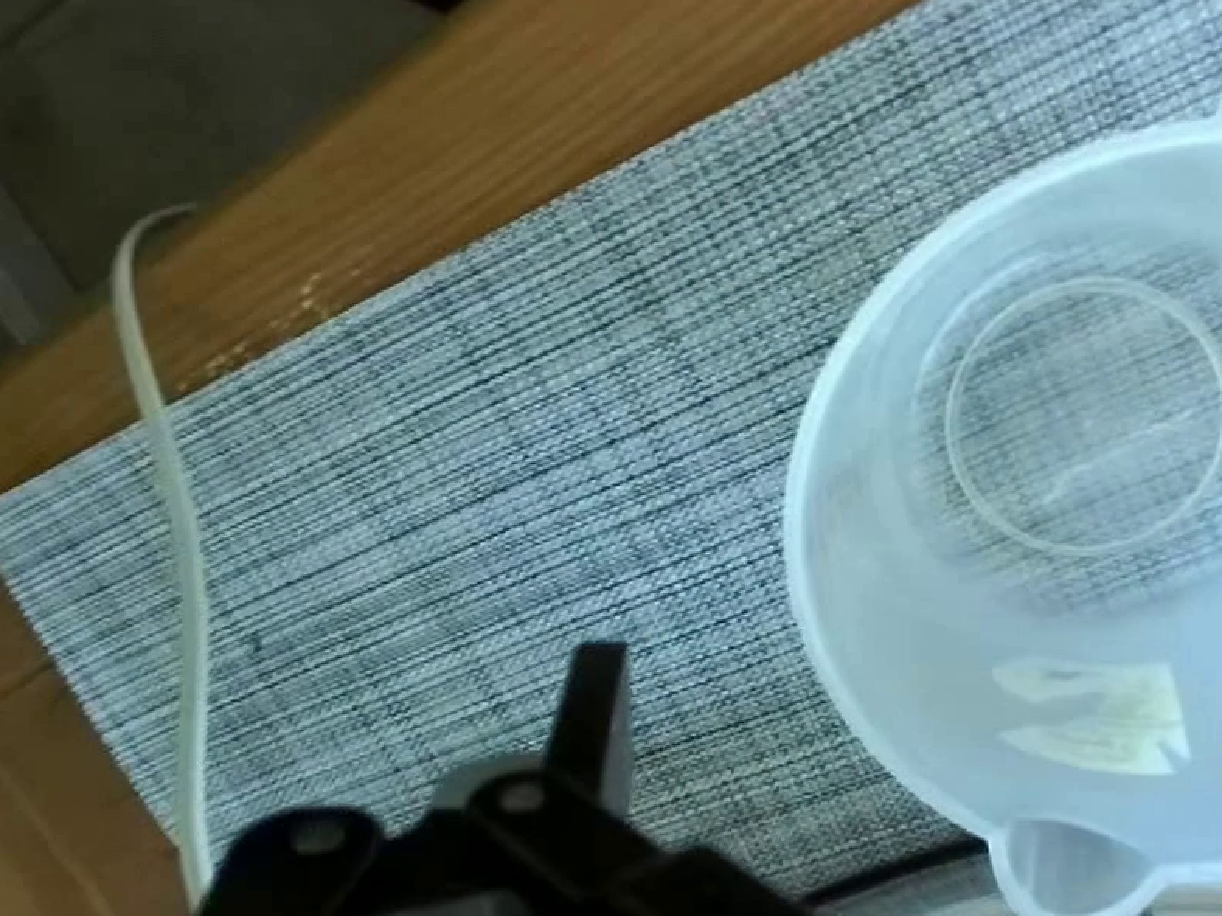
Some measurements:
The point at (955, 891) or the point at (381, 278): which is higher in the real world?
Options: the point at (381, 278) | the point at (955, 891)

the point at (955, 891)

